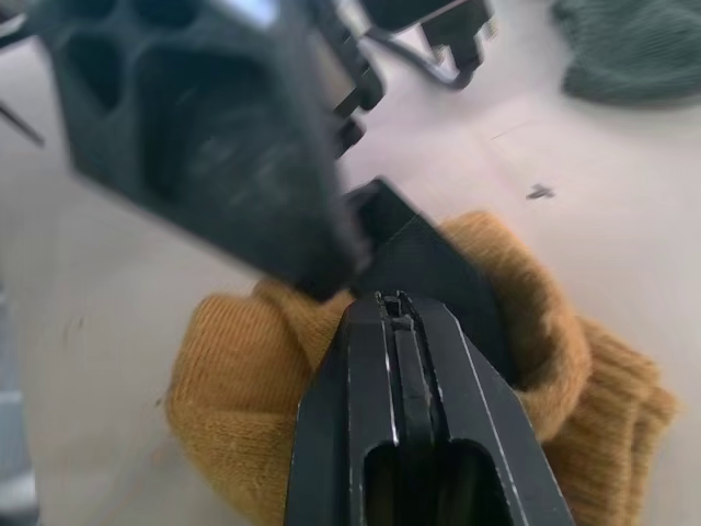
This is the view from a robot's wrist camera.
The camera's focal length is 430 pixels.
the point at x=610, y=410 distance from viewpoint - 0.081m
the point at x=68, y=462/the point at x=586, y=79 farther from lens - the point at x=586, y=79
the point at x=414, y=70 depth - 0.200m
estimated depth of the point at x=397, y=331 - 0.075m
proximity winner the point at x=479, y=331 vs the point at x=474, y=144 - the point at x=479, y=331
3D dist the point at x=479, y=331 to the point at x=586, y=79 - 0.143m
